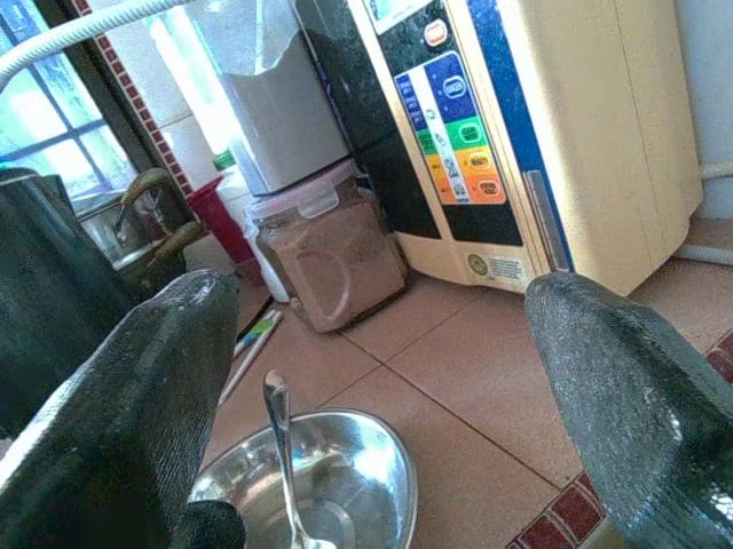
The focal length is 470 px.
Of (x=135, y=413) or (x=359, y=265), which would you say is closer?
(x=135, y=413)

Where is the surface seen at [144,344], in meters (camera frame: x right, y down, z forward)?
(-0.032, 0.012, 0.066)

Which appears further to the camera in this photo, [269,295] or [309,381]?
[269,295]

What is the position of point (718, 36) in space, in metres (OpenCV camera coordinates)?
(0.234, -0.152, 0.297)

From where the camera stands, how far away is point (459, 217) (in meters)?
0.340

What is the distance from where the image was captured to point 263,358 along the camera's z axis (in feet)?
1.551

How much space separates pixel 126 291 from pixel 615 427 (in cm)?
45.5

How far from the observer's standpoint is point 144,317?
0.238 ft

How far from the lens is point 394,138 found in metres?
0.360

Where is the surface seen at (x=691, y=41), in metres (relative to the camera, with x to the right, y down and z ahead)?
(0.226, -0.155, 0.310)

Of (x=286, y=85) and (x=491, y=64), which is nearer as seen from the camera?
(x=491, y=64)

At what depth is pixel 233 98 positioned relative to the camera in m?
0.402

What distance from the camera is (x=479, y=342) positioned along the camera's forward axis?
0.343m

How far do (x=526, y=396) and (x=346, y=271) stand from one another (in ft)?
0.665

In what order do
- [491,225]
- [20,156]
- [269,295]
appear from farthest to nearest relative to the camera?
[20,156], [269,295], [491,225]

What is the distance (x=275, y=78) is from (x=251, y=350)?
0.272 meters

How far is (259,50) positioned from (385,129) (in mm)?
141

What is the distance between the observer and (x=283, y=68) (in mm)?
411

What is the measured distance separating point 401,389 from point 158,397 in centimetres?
28.7

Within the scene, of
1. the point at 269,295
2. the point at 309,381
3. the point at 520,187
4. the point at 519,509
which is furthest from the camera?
the point at 269,295

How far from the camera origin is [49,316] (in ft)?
1.243

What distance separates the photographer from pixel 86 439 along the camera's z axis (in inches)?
2.09

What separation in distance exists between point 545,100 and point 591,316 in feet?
0.647
